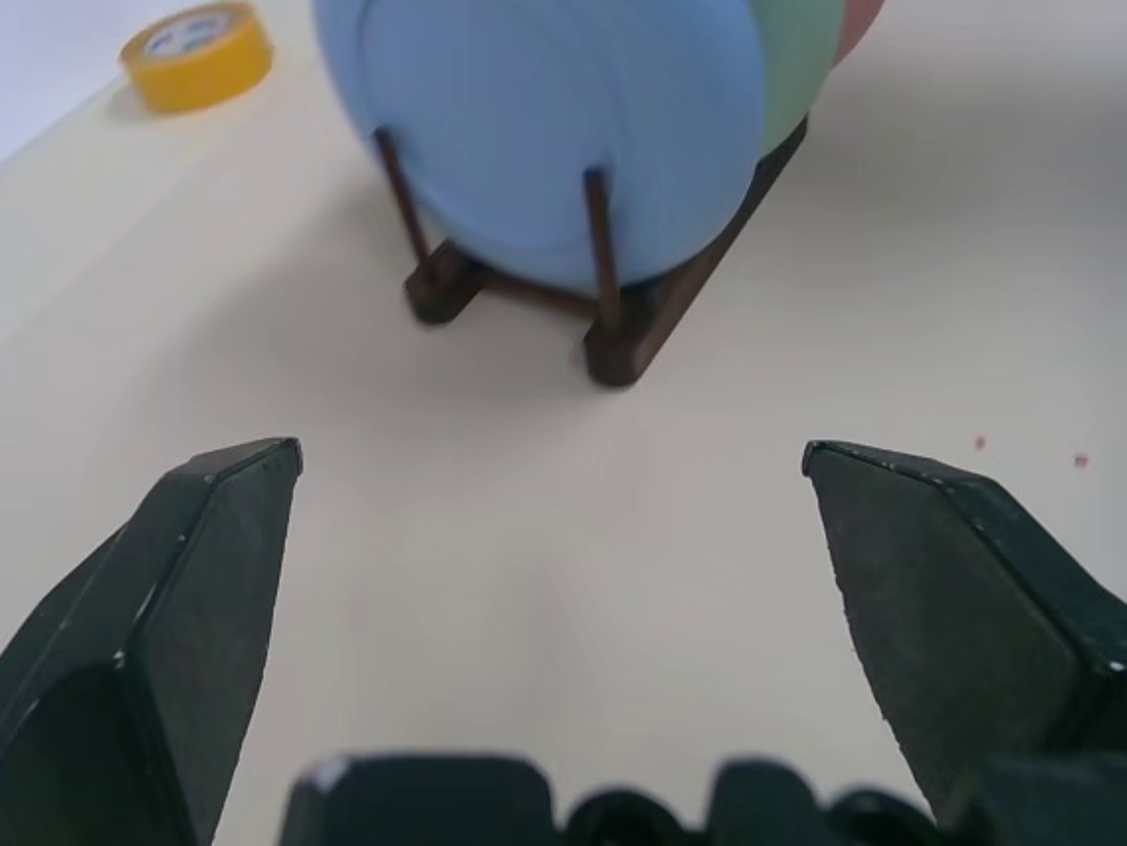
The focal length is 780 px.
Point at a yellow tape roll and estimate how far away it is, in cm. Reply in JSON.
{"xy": [208, 52], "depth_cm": 54.1}
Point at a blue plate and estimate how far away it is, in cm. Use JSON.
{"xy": [525, 52], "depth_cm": 23.4}
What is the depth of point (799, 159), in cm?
37.3
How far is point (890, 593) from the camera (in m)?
0.085
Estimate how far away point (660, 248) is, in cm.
27.4
